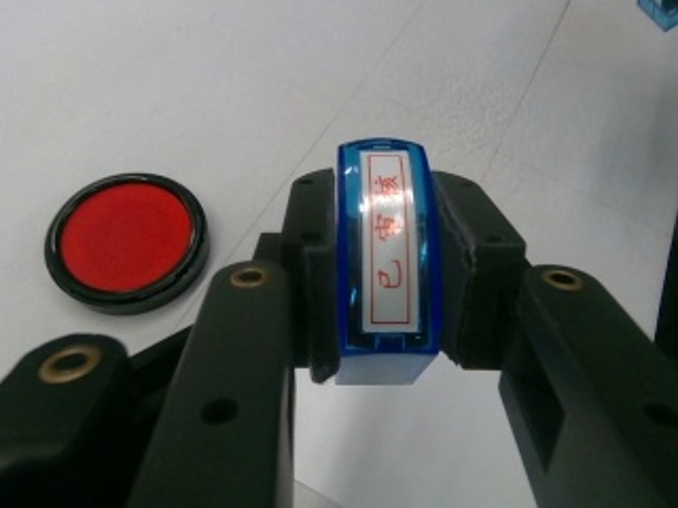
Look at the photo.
Prompt: Under 2 inches from the camera, the stamp at column 386, row 252? Write 1 for yes and 0 for no.
Response: 0

Prompt: what is distance between the surface at column 219, row 62 and the stamp at column 386, row 252
Measure in inches. Reply in plain English.
Response: The straight-line distance between the surface at column 219, row 62 and the stamp at column 386, row 252 is 9.1 inches.

Prompt: distance camera the surface at column 405, row 424
Measure in inches. Reply in plain English.
Response: In this image, the depth of the surface at column 405, row 424 is roughly 7.5 inches.

Prompt: The surface at column 329, row 314 — depth in inches? Reply in plain English.
Response: In camera coordinates, the surface at column 329, row 314 has a depth of 3.6 inches.

Prompt: What's the 3D distance the surface at column 405, row 424 to the surface at column 227, row 305 in inches? Reply in plain English.
Response: The vector from the surface at column 405, row 424 to the surface at column 227, row 305 has a length of 5.6 inches.

Prompt: Compute the depth of the surface at column 227, row 305 in camera coordinates. Measure in inches. Reply in plain English.
Response: The surface at column 227, row 305 has a depth from the camera of 2.8 inches.

Prompt: How far does the surface at column 653, row 166 lie from the point of view of this shot in inches? Reply in plain English.
Response: In camera coordinates, the surface at column 653, row 166 has a depth of 10.8 inches.

Prompt: Is the surface at column 219, row 62 nearer than 4.9 inches to the camera or not? Write 1 for yes and 0 for no.
Response: 0

